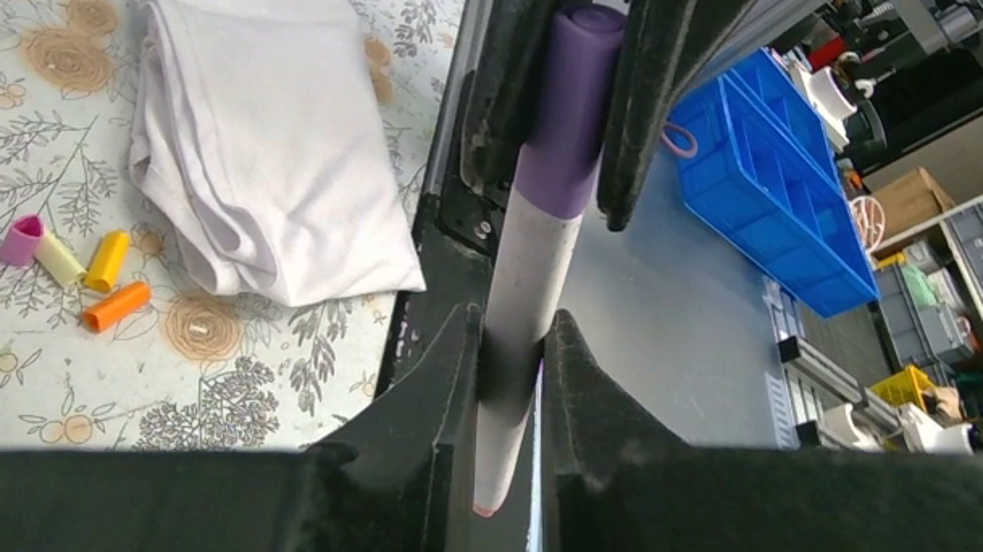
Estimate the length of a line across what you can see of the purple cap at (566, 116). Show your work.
Physical span ≈ 3.1 cm
Opposite edges: (548, 212), (589, 5)
Apparent span = √((589 - 548)² + (212 - 5)²) = 211 px
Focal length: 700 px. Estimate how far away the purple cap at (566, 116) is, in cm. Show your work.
Depth = focal length × physical span / apparent span = 700 × 3.1 / 211 = 10.3 cm
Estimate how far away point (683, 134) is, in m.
0.870
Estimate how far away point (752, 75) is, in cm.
111.2
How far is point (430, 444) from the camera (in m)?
0.076
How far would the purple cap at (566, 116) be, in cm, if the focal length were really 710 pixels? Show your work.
Depth = focal length × physical span / apparent span = 710 × 3.1 / 211 = 10.4 cm
